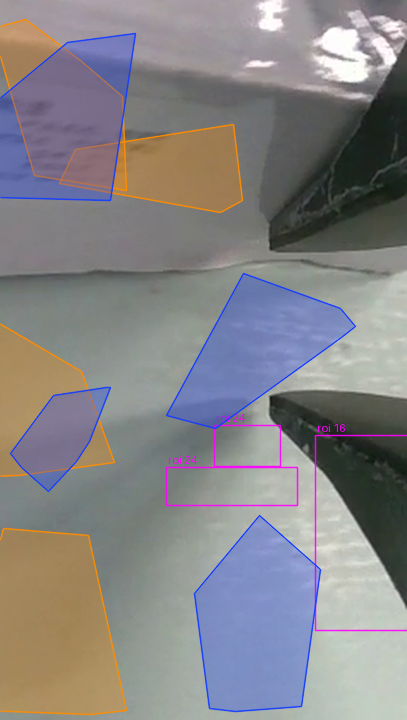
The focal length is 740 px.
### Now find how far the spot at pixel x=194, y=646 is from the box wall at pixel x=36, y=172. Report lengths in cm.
8.7

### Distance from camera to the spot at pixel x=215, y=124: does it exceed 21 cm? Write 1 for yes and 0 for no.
0

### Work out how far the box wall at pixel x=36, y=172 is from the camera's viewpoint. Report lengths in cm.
9.6

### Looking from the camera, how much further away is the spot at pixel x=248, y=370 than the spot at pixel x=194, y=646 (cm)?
2.5

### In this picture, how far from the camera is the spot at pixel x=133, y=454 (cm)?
13.6

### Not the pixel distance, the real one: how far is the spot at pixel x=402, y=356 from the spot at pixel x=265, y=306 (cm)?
4.7

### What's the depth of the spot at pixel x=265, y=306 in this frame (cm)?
16.7

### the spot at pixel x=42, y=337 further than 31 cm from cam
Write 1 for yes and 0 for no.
0

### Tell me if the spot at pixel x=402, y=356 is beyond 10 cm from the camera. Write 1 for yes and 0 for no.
1

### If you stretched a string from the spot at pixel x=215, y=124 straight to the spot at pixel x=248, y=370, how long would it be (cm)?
7.1

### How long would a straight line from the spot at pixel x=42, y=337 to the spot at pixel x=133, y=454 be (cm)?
2.7

